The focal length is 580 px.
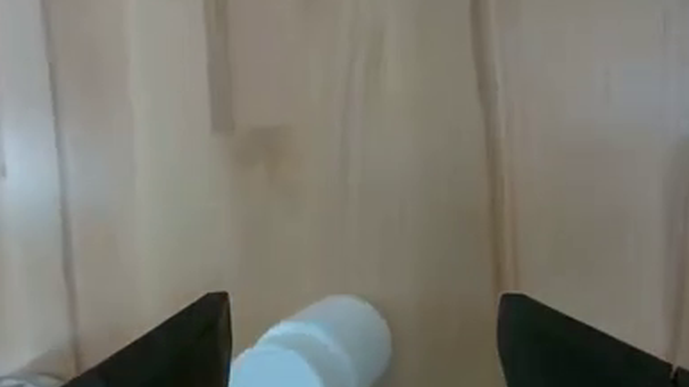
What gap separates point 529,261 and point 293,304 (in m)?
0.103

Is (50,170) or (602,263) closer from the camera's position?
(602,263)

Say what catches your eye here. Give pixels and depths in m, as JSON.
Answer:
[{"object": "pill bottle", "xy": [307, 377], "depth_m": 0.180}]

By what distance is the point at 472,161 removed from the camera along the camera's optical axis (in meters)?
0.230

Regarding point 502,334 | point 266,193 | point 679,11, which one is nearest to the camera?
point 502,334

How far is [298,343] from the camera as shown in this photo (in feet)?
0.627

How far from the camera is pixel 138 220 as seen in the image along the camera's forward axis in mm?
287

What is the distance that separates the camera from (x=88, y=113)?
29.0 cm

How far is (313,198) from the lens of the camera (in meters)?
0.254

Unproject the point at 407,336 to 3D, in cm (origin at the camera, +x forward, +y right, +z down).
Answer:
(24.2, 2.6, 6.0)

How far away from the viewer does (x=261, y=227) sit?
0.263 m

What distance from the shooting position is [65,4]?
290 millimetres

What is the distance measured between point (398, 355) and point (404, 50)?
126 millimetres

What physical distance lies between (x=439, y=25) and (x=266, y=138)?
0.286 feet

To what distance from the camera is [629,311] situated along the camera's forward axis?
0.704 feet

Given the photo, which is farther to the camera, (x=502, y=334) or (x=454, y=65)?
(x=454, y=65)

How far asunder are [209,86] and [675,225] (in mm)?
198

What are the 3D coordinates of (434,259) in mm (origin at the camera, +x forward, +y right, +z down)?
(237, 36, 27)
